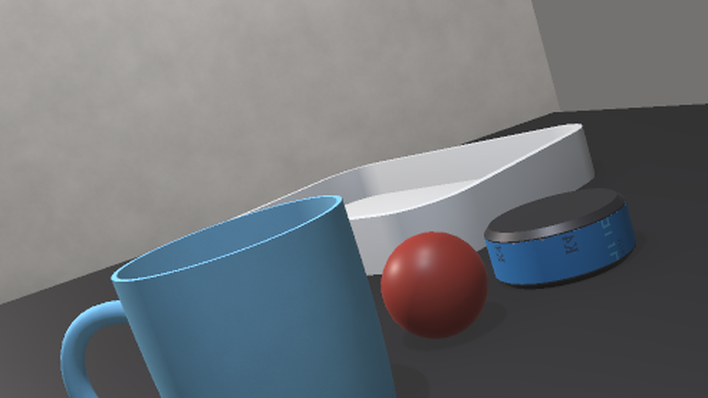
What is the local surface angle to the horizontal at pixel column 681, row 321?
0 degrees
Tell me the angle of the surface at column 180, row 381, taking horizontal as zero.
88 degrees
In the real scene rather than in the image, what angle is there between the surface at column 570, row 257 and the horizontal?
90 degrees
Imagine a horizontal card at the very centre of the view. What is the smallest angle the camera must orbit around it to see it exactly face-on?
82 degrees
